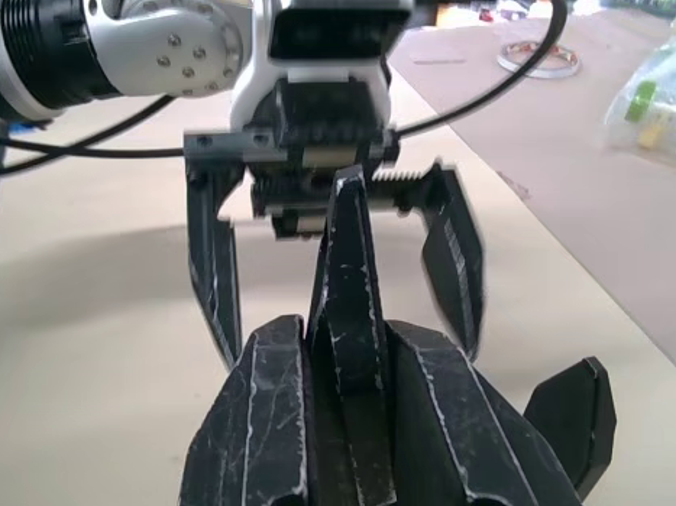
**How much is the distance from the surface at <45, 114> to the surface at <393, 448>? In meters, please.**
0.273 metres

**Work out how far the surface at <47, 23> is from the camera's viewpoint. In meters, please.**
0.248 metres

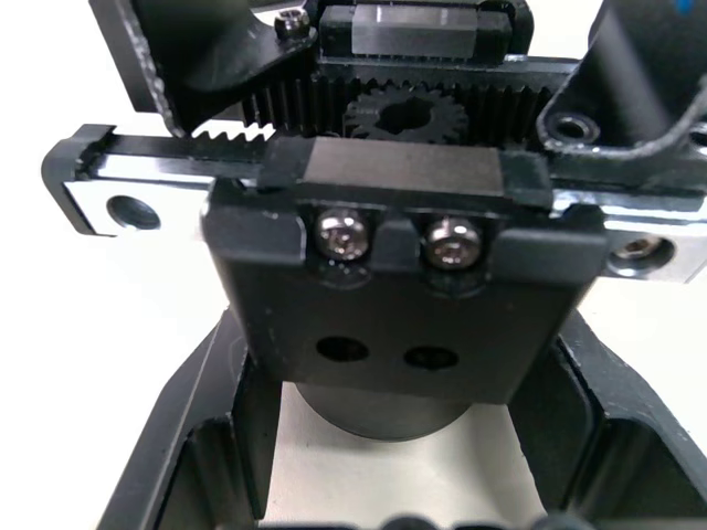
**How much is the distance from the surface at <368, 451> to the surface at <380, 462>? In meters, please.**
0.003 metres

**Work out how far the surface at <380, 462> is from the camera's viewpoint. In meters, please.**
0.086 metres

